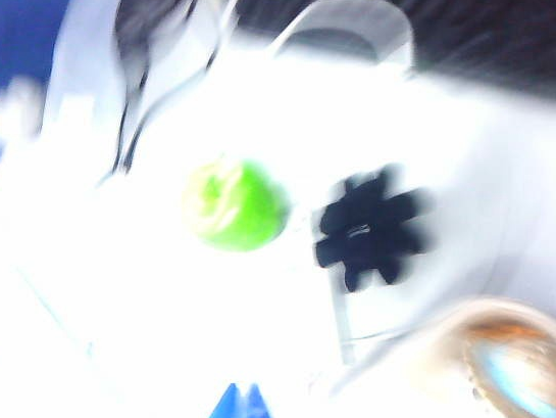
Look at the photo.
[INFO] sensor-to-point (129, 310) distance: 43.5 centimeters
[INFO] sensor-to-point (234, 226) distance: 32.9 centimeters
[INFO] sensor-to-point (58, 44) distance: 50.5 centimeters
